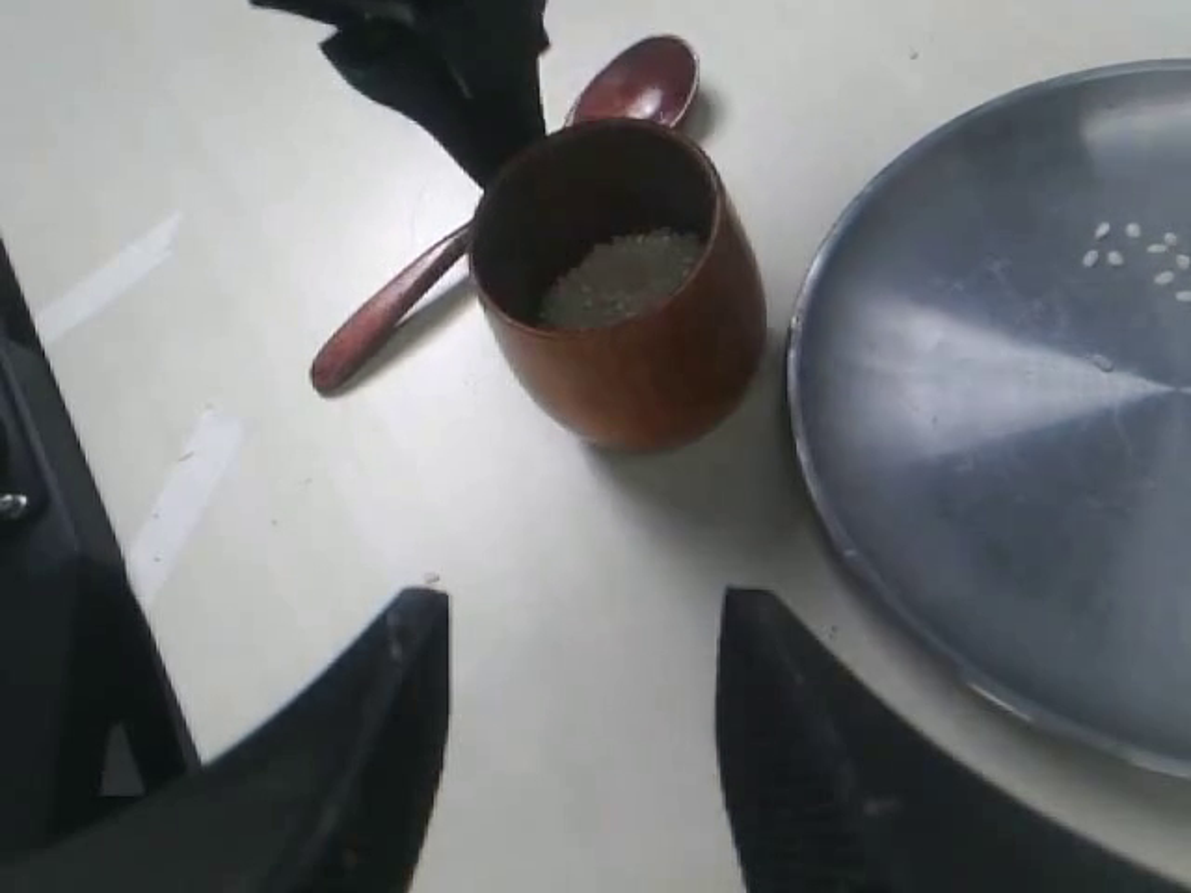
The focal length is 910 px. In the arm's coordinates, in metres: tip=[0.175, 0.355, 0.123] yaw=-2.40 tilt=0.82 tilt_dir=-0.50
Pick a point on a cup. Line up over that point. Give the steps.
Cup: pixel (652, 380)
Going straight down, the gripper lands at: (748, 732)
Error right in the image ≈ -0.009 m
Error up in the image ≈ 0.076 m
Image right, in the arm's axes = (cos(yaw), sin(yaw)) = (cos(-2.40), sin(-2.40)) = (-0.737, -0.675)
Image up, in the arm's axes = (-sin(yaw), cos(yaw)) = (0.675, -0.737)
Move = error right · image right + error up · image up = -0.009 · (-0.737, -0.675) + 0.076 · (0.675, -0.737) = (0.058, -0.050) m
Target = tip + move = (0.175, 0.355) + (0.058, -0.050) = (0.233, 0.305) m
Length of the move = √(0.058² + (-0.050)²) = 0.077 m
Lined up to begin with (within 0.02 m)? 0.077 ≥ 0.02, so no
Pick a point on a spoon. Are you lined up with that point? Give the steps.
Spoon: pixel (652, 82)
Going straight down, the gripper lands at: (748, 732)
Error right in the image ≈ -0.021 m
Error up in the image ≈ 0.224 m
Image right, in the arm's axes = (cos(yaw), sin(yaw)) = (cos(-2.40), sin(-2.40)) = (-0.737, -0.675)
Image up, in the arm's axes = (-sin(yaw), cos(yaw)) = (0.675, -0.737)
Move = error right · image right + error up · image up = -0.021 · (-0.737, -0.675) + 0.224 · (0.675, -0.737) = (0.167, -0.151) m
Target = tip + move = (0.175, 0.355) + (0.167, -0.151) = (0.342, 0.204) m
Length of the move = √(0.167² + (-0.151)²) = 0.225 m
Lined up (within 0.02 m)? 0.225 ≥ 0.02, so no
